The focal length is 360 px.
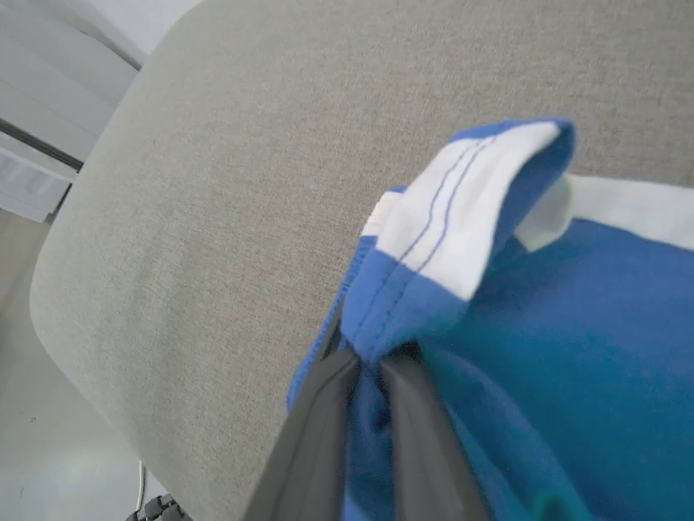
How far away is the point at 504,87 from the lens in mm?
172

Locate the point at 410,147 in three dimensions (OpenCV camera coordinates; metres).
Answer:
(0.033, -0.057, 0.186)

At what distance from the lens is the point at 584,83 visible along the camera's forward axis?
157mm

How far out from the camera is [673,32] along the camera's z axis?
14.5 centimetres

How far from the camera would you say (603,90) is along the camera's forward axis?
152mm

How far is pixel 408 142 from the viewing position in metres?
0.187

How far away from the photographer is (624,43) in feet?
0.504

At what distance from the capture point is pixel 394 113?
0.645ft

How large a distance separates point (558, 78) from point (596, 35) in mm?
26

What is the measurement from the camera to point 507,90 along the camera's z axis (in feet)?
0.561

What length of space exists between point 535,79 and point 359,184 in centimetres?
9.7

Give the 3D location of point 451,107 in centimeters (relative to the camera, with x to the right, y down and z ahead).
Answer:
(5.3, -7.7, 18.2)

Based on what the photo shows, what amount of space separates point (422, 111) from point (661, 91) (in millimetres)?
104

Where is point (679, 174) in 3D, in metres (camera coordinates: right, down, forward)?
(0.124, -0.032, 0.124)

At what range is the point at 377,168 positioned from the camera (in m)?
0.192

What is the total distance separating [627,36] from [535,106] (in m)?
0.050
